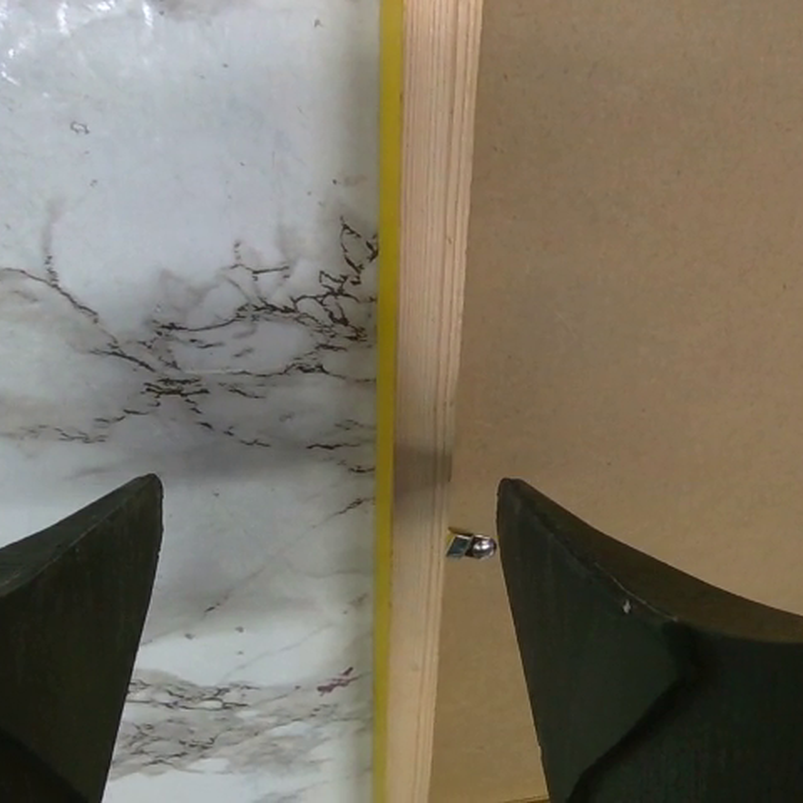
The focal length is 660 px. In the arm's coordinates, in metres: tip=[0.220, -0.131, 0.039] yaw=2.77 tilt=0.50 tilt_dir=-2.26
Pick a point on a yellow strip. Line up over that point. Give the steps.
Yellow strip: at (392, 32)
Going straight down, the gripper lands at: (315, 442)
Error right in the image ~ 0.016 m
Error up in the image ~ 0.093 m
Image right, in the arm's axes = (cos(yaw), sin(yaw)) = (cos(2.77), sin(2.77)) = (-0.932, 0.363)
Image up, in the arm's axes = (-sin(yaw), cos(yaw)) = (-0.363, -0.932)
Move = error right * image right + error up * image up = 0.016 * (-0.932, 0.363) + 0.093 * (-0.363, -0.932) = (-0.049, -0.081) m
Goal = tip + move = (0.220, -0.131) + (-0.049, -0.081) = (0.171, -0.212) m
Length of the move = sqrt((-0.049)**2 + (-0.081)**2) = 0.095 m
Lined up before the move (within 0.02 m)? 0.095 >= 0.02, so no
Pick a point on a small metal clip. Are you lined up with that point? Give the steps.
Small metal clip: at (465, 544)
Going straight down, the gripper lands at: (315, 442)
Error right in the image ~ 0.039 m
Error up in the image ~ -0.030 m
Image right, in the arm's axes = (cos(yaw), sin(yaw)) = (cos(2.77), sin(2.77)) = (-0.932, 0.363)
Image up, in the arm's axes = (-sin(yaw), cos(yaw)) = (-0.363, -0.932)
Move = error right * image right + error up * image up = 0.039 * (-0.932, 0.363) + (-0.030) * (-0.363, -0.932) = (-0.025, 0.042) m
Goal = tip + move = (0.220, -0.131) + (-0.025, 0.042) = (0.195, -0.089) m
Length of the move = sqrt((-0.025)**2 + 0.042**2) = 0.049 m
Lined up (within 0.02 m)? 0.049 >= 0.02, so no
